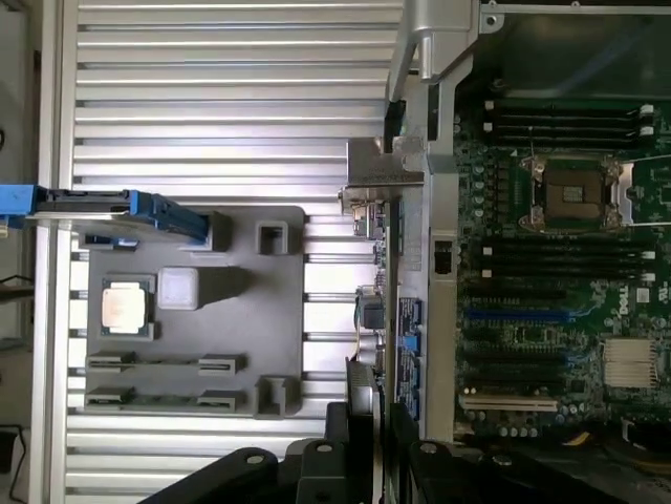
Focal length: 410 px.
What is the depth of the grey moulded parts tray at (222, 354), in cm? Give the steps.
True size ≈ 21.9 cm
Edge pixels: (88, 307), (302, 312)
Apparent size = √((302 − 88)² + (312 − 307)²) = 214 px
Depth = focal length × true size ÷ apparent size = 410 × 21.9 ÷ 214 = 42.0 cm
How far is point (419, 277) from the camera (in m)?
0.26
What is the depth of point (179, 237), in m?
0.37
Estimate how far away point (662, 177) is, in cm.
39.1
